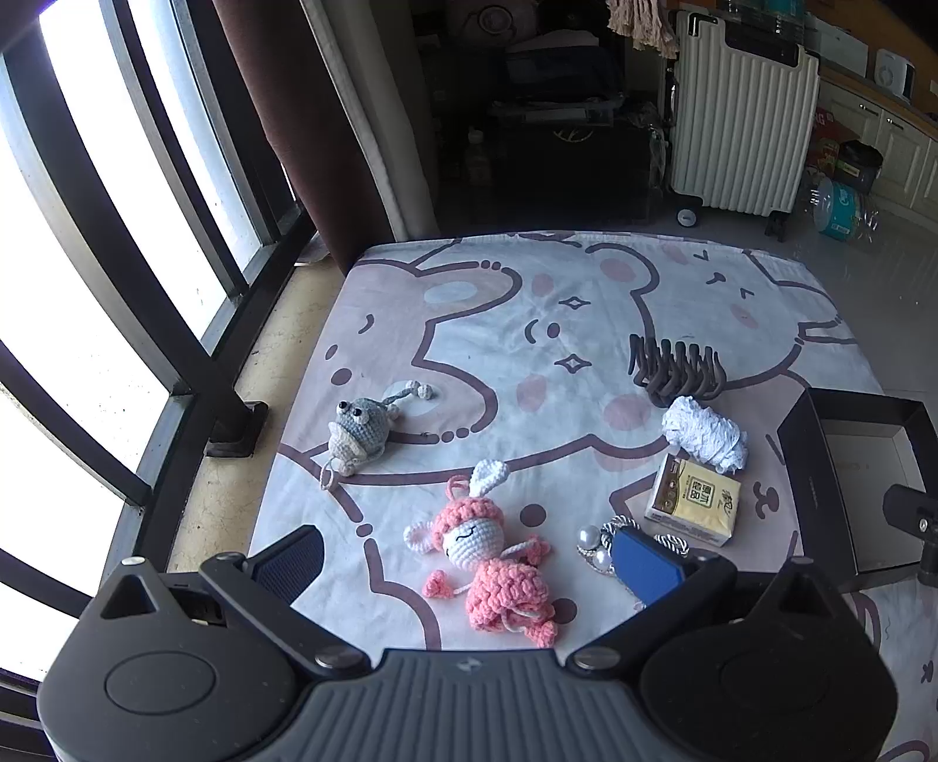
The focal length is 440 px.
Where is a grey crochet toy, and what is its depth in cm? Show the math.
Position in the image: (359, 429)
Opposite edges: (337, 405), (384, 445)
Apparent span = √((384 − 337)² + (445 − 405)²) = 62 px
Actual span ≈ 5.6 cm
Distance = focal length × actual span ÷ apparent span = 440 × 5.6 ÷ 62 = 39.7 cm
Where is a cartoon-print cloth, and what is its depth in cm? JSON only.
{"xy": [516, 326], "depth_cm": 48.1}
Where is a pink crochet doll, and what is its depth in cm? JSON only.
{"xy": [509, 596], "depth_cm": 26.9}
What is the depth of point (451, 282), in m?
0.544
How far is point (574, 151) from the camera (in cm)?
74.2
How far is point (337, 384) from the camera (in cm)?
47.1
